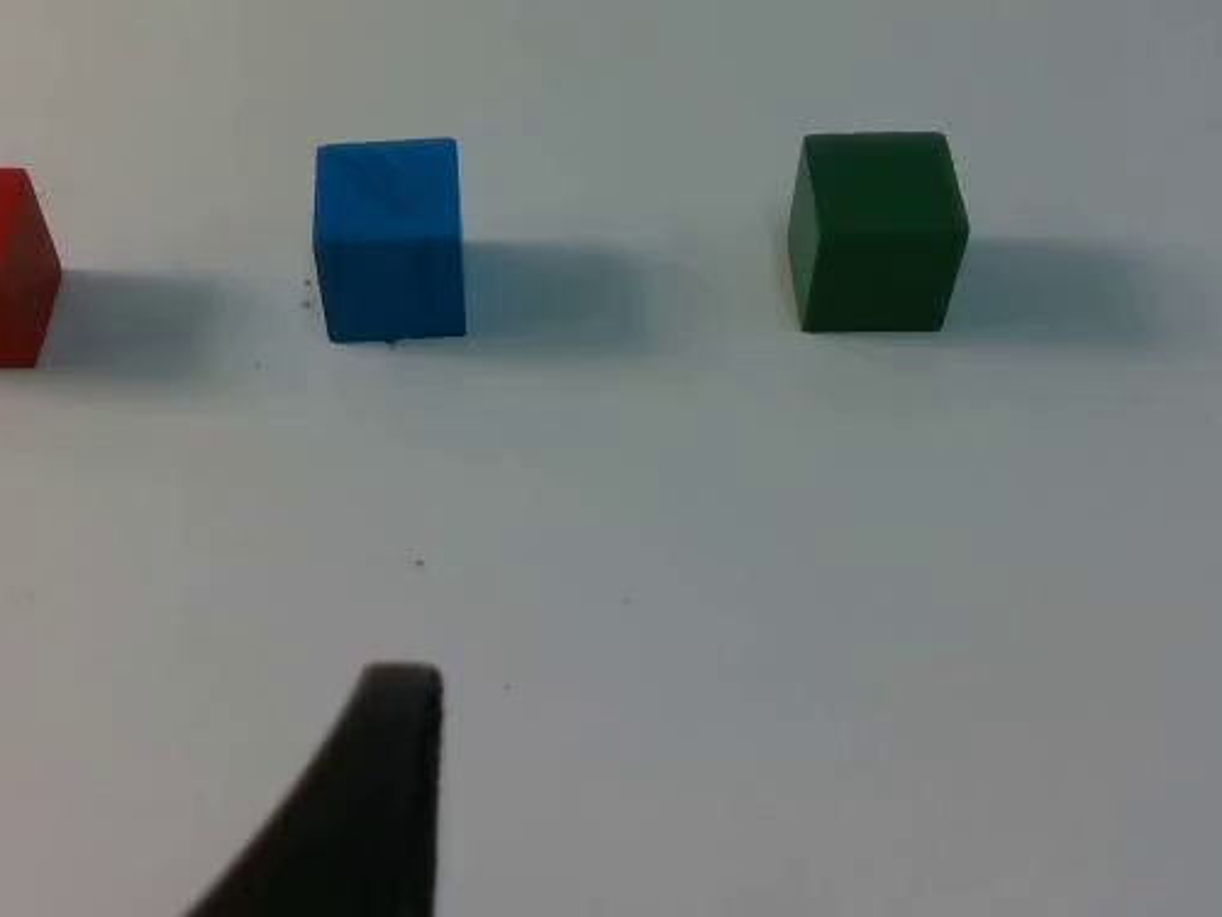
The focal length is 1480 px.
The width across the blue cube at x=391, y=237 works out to 4.9 centimeters.
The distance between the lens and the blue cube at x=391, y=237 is 49.2 centimeters.
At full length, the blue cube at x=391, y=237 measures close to 7.0 centimeters.
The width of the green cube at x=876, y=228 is 6.4 centimeters.
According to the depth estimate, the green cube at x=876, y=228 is 49.0 centimeters from the camera.
